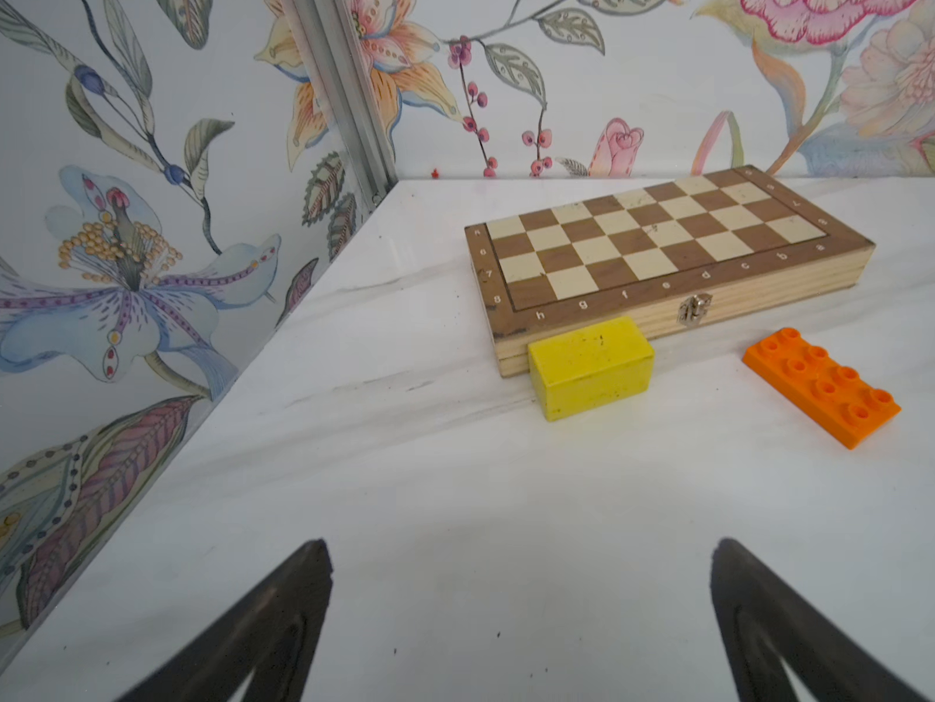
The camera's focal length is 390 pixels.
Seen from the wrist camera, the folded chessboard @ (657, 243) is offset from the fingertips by nine centimetres to the right.
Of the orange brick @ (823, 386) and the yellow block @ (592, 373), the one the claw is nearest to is the yellow block.
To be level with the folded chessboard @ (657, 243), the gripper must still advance twenty centimetres.
